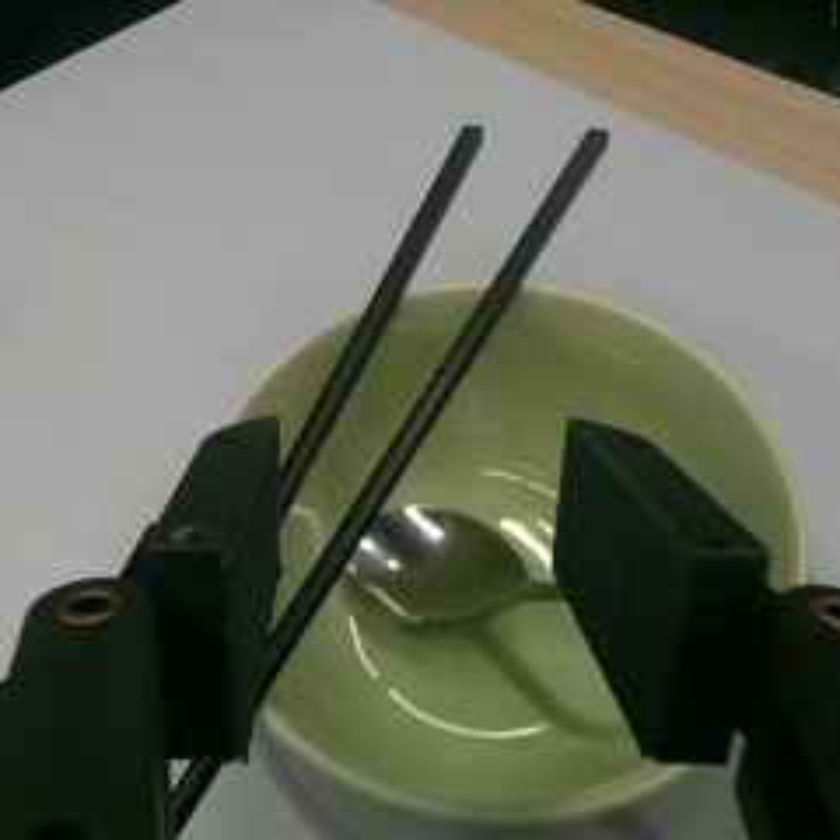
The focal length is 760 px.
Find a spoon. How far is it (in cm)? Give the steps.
Location: (435, 572)
Edge pixels: (432, 625), (482, 525)
Size in pixels = sqrt((482 - 432)^2 + (625 - 525)^2) = 112 px
Actual size ≈ 3.0 cm
Distance = focal length * actual size / size in pixels = 760 * 3.0 / 112 = 20.4 cm
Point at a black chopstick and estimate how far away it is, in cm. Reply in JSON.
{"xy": [498, 288], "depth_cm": 19.0}
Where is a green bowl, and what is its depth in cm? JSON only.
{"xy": [456, 722], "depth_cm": 18.7}
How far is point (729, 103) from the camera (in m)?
0.37
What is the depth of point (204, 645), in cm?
7.4
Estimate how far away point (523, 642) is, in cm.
19.5
